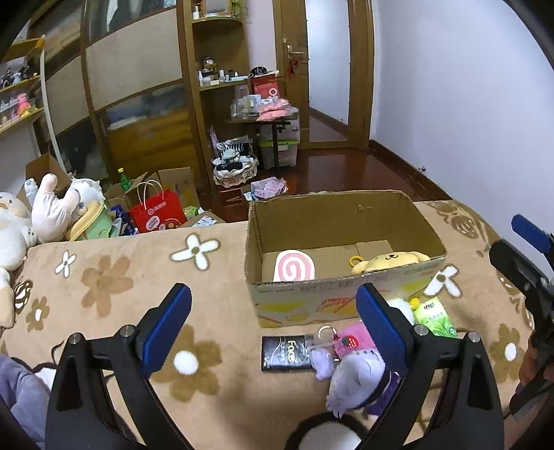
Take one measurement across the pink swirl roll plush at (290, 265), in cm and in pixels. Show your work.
Actual span ≈ 5.2 cm
Edges: (275, 265), (314, 265)
Apparent span = 314 - 275 = 39 px
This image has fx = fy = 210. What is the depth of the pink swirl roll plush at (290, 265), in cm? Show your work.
Depth = focal length × actual span / apparent span = 210 × 5.2 / 39 = 28.0 cm
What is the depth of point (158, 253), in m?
0.383
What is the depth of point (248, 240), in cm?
24.1
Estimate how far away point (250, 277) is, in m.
0.219
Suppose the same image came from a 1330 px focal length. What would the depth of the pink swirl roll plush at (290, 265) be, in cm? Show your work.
Depth = focal length × actual span / apparent span = 1330 × 5.2 / 39 = 177.3 cm
